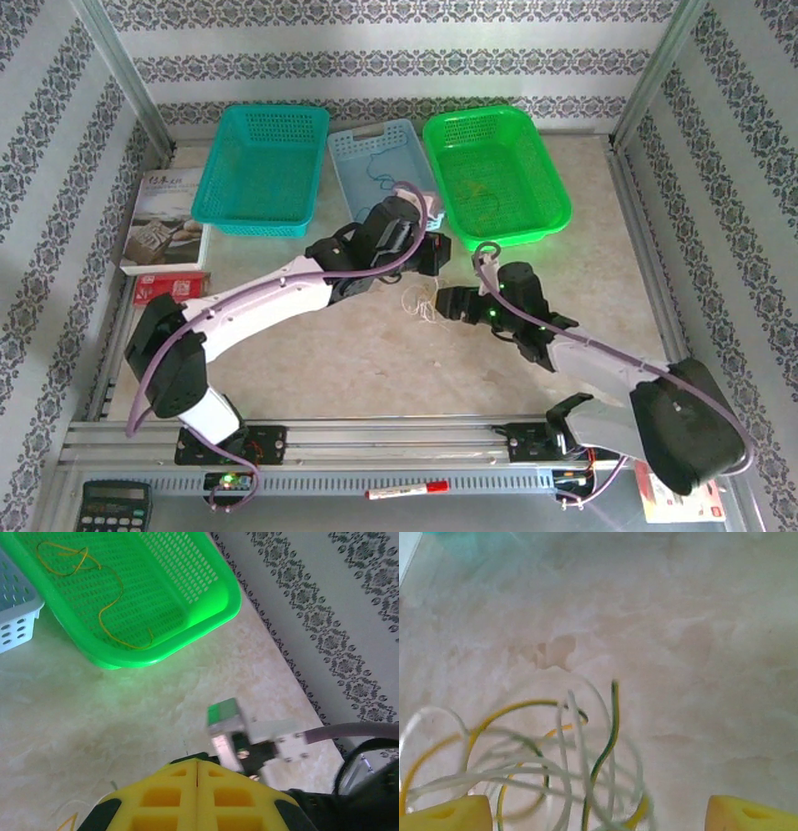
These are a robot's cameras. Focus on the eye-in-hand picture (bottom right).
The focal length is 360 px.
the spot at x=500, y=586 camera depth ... 336 mm.
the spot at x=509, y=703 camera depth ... 271 mm.
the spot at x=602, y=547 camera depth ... 261 mm.
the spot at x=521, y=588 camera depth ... 312 mm.
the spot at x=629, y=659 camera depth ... 213 mm.
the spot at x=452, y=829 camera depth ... 72 mm.
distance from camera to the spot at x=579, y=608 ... 257 mm.
